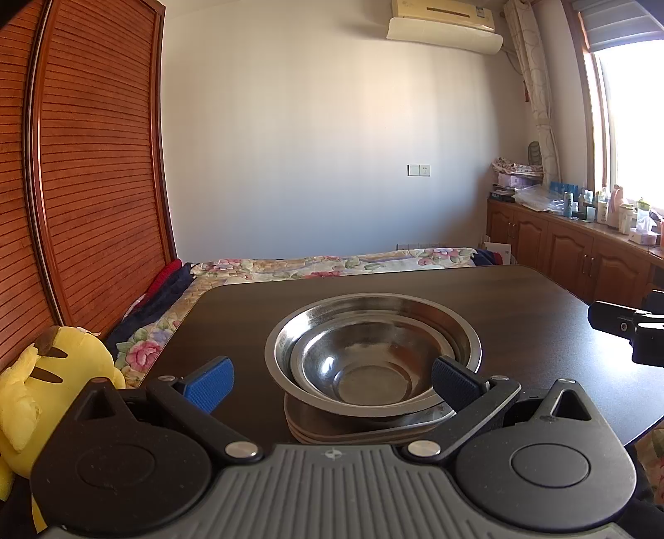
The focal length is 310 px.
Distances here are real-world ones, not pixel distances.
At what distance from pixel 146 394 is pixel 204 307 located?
421mm

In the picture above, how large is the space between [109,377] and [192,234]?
1.81 m

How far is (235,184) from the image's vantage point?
201.3 cm

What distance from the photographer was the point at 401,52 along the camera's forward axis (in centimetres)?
169.4

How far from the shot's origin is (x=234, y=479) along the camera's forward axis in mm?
50

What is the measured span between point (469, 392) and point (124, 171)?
1176 millimetres

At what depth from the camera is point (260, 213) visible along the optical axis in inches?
82.54

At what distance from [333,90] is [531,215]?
153.2 cm

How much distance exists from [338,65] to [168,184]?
149.6 cm

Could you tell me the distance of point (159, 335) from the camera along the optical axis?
0.77 metres

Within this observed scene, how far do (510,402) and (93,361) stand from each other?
710mm

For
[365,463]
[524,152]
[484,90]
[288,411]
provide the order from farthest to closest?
1. [524,152]
2. [484,90]
3. [288,411]
4. [365,463]

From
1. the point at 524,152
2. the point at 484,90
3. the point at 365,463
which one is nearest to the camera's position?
the point at 365,463

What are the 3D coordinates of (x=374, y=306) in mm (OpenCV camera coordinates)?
(37, 16, 293)

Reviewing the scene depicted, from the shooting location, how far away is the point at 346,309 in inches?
11.52

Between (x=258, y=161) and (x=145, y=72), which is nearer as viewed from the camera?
(x=145, y=72)

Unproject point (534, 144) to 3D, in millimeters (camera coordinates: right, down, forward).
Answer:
(1506, -1097, 1816)

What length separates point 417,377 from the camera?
0.832 ft

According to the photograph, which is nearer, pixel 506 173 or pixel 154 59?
pixel 154 59

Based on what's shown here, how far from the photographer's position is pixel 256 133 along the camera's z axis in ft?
6.20

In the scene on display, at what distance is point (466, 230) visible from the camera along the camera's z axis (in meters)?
2.18

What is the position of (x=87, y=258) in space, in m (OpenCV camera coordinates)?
(-0.720, -0.088, 0.680)

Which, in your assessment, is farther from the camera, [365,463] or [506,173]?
[506,173]
